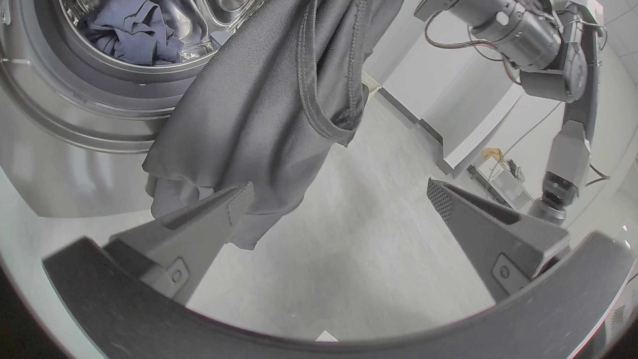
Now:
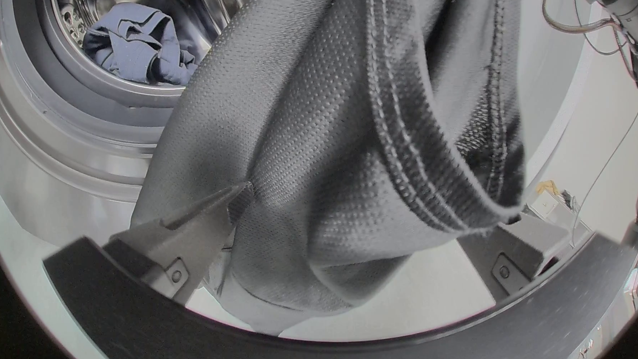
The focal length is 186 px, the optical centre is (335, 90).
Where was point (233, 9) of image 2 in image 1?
out of view
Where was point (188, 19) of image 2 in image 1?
out of view
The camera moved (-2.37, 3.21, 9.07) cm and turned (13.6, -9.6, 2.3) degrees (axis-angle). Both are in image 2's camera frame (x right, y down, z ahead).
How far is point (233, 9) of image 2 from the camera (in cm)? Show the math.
Same point in image 1: out of view, so can't triangulate
Estimated depth ≈ 34.2 cm
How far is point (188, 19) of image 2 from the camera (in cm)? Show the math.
Same point in image 1: out of view, so can't triangulate
Estimated depth ≈ 32.4 cm
